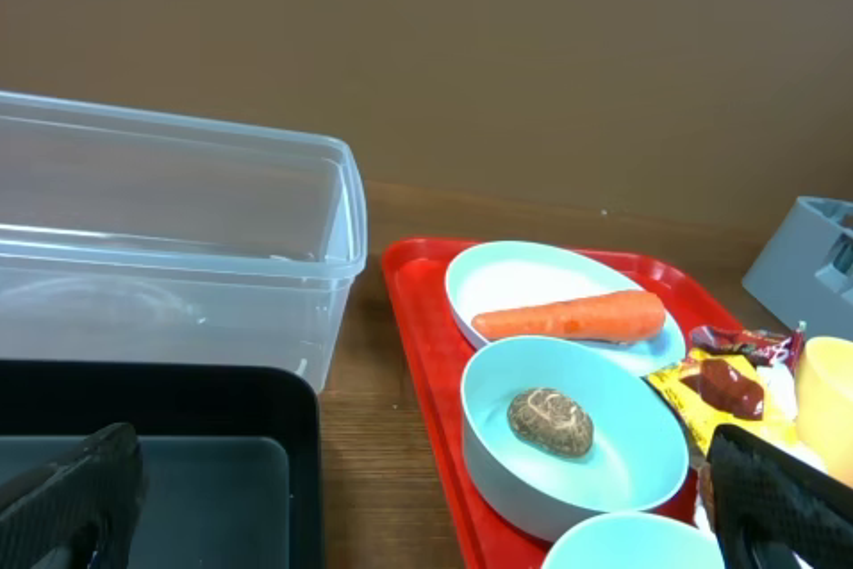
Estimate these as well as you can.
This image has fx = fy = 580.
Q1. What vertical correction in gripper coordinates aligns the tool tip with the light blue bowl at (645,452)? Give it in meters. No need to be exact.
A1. For the arm to point straight at the light blue bowl at (645,452), its up/down shift in the end effector's frame is 0.16 metres down.

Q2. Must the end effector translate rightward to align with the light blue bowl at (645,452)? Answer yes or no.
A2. Yes.

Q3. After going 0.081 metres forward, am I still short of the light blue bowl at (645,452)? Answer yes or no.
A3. Yes.

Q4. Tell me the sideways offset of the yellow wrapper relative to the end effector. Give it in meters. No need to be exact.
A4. I need to move sideways to line up with the yellow wrapper, and the move is 0.14 metres right.

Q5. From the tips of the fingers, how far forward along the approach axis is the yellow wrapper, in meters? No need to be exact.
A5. For the fingertips to be even with the yellow wrapper, the arm must advance 0.16 metres.

